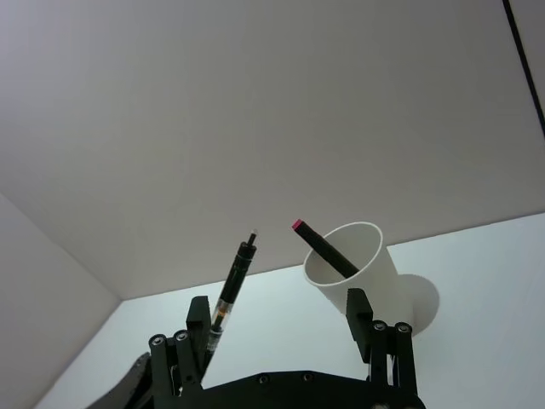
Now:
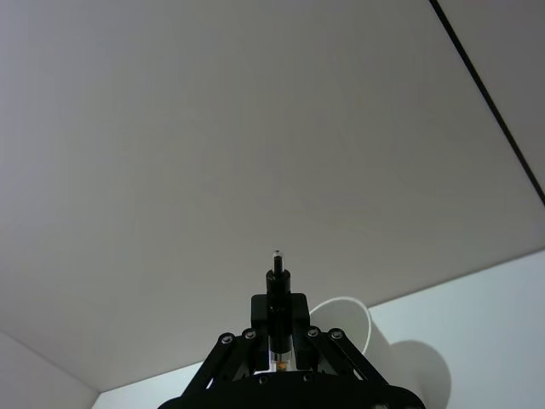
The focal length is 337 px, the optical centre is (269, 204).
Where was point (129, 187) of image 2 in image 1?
[183, 108]
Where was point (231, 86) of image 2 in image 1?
[293, 22]
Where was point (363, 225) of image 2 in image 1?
[387, 169]
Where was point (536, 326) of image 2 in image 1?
[522, 270]
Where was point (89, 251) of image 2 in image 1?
[135, 166]
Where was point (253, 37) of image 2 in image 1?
out of view
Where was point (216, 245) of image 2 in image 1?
[252, 173]
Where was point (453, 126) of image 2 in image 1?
[487, 84]
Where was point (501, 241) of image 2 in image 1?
[509, 199]
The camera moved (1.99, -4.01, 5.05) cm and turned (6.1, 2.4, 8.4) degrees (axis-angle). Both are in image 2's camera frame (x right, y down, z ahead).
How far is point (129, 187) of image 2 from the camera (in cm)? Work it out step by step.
Same point in image 1: (183, 108)
Lens distortion: small
With the camera's turn undone = (183, 108) rotated by (-6.1, -2.4, -8.4) degrees = (159, 159)
Parallax in x = 159 - 129 = 30 px
Pixels from centre = 159 - 269 = -110 px
Depth = (focal length · move right - pixels from centre · move ahead) / parallax = (337 · 1.99 - (-110) · 5.05) / 30 = (670.63 - (-555.5)) / 30 = 1226.13 / 30 = 40.9 cm
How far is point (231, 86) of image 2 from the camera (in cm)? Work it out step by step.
Same point in image 1: (293, 22)
Lens distortion: small
With the camera's turn undone = (293, 22) rotated by (-6.1, -2.4, -8.4) degrees = (255, 66)
Parallax in x = 255 - 231 = 24 px
Pixels from centre = 255 - 269 = -14 px
Depth = (focal length · move right - pixels from centre · move ahead) / parallax = (337 · 1.99 - (-14) · 5.05) / 24 = (670.63 - (-70.7)) / 24 = 741.33 / 24 = 30.9 cm
